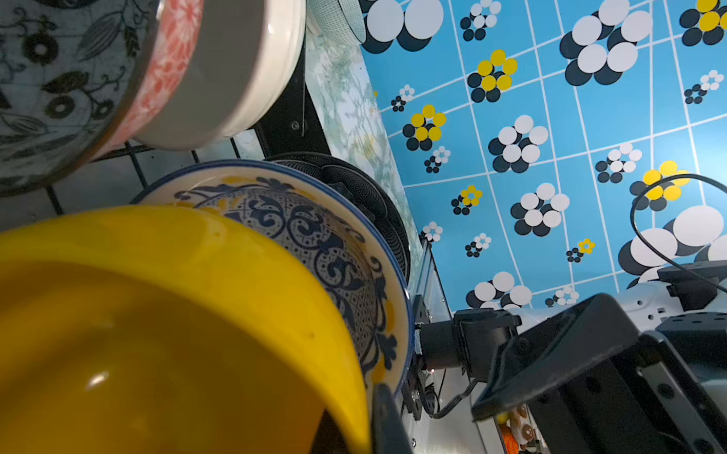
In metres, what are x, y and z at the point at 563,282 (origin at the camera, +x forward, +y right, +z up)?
(0.759, 0.426, -0.109)

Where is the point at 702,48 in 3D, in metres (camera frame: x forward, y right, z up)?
(0.578, 0.566, 0.281)

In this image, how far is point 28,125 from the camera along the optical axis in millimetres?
104

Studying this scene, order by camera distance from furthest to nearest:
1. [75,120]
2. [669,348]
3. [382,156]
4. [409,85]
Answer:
[409,85], [382,156], [669,348], [75,120]

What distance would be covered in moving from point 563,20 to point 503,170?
0.271m

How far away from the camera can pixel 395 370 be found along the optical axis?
0.140 meters

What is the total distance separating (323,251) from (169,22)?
0.326ft

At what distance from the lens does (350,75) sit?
568 millimetres

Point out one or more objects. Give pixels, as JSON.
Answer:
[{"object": "dark navy bowl", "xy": [359, 190]}]

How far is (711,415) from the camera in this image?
0.152 metres

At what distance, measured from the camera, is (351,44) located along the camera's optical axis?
1.470ft

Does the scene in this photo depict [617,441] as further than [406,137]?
No

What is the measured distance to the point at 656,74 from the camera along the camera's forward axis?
1.987 feet

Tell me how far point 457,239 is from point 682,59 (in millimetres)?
486

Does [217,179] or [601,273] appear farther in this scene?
[601,273]

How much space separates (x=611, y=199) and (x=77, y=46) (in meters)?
0.815

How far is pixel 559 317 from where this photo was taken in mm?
173

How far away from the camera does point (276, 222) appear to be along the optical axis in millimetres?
150
